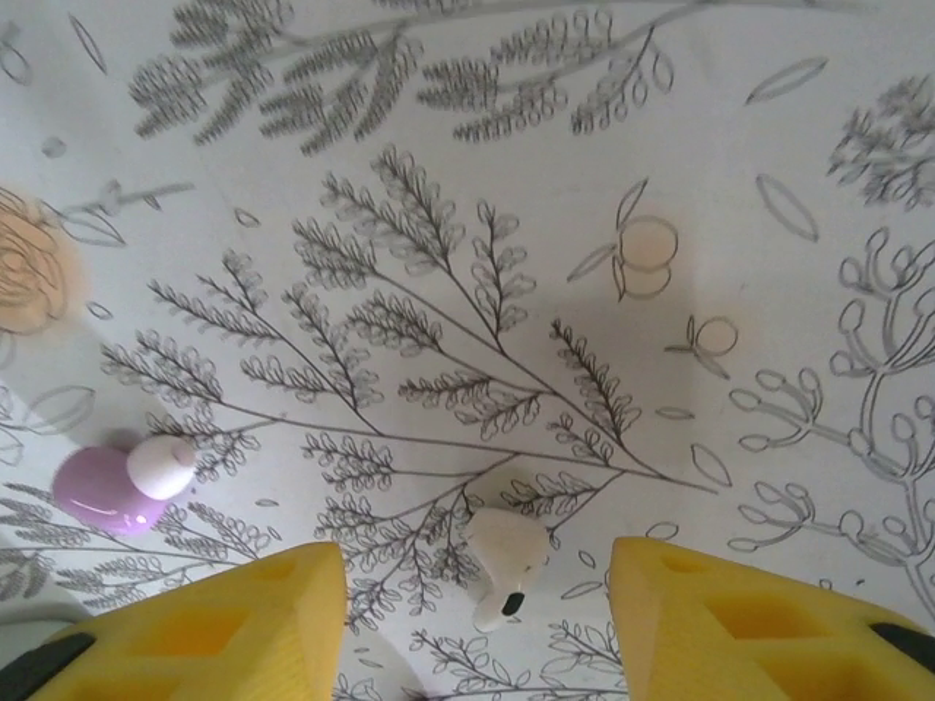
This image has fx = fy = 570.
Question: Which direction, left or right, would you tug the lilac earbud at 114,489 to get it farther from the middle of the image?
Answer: left

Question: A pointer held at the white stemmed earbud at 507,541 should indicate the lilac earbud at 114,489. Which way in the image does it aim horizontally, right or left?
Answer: left

